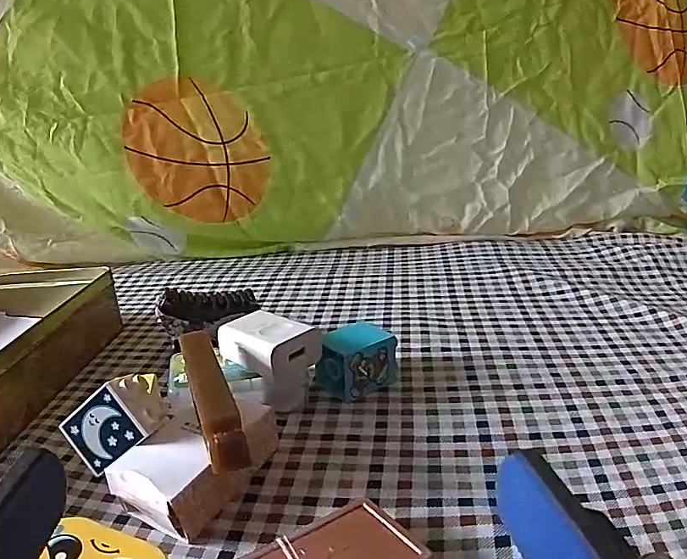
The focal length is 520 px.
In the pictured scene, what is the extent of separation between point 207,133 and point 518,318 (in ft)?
1.137

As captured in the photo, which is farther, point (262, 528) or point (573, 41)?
point (573, 41)

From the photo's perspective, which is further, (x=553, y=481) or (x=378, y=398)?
(x=378, y=398)

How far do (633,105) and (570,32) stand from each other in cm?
10.9

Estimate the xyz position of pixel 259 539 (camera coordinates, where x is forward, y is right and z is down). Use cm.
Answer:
(19.2, -3.2, 10.6)

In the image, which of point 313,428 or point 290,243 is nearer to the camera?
point 313,428

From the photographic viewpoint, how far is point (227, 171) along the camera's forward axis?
20.39 inches

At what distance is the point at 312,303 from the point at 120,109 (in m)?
0.290

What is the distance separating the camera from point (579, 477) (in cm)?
21.2

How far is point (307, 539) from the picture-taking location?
171 millimetres

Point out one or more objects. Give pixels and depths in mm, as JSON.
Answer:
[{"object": "white box", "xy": [164, 472], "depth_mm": 196}, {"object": "moon block", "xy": [100, 426], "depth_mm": 214}, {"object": "white charger", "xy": [269, 350], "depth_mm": 260}, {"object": "table", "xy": [570, 396], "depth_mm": 278}, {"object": "long brown bar", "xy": [210, 396], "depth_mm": 208}, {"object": "basketball-print sheet", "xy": [274, 14], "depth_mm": 470}]

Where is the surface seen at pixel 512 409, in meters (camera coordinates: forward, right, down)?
(0.271, 0.095, 0.070)

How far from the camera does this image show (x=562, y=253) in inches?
19.94

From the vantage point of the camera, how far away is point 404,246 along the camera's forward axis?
565 millimetres

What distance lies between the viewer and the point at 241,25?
0.471 metres

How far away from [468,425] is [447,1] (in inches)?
16.46

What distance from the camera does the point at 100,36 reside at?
1.513 ft

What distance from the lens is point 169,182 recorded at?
51.7 cm
